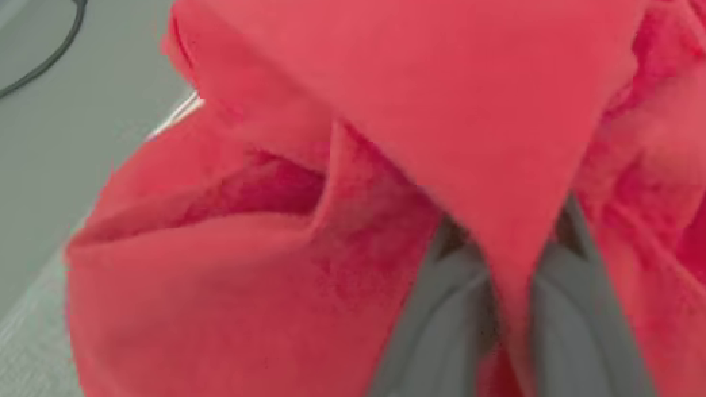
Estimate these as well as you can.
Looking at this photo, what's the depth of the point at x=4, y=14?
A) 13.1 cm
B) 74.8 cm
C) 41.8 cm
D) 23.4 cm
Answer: B) 74.8 cm
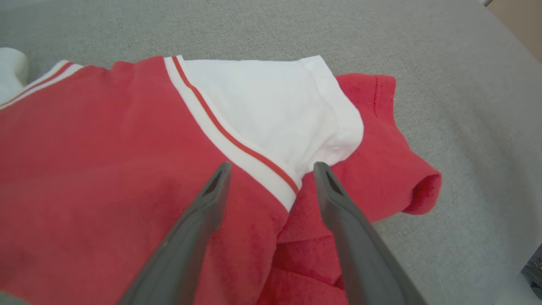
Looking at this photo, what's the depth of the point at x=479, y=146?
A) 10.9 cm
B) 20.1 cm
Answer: B) 20.1 cm
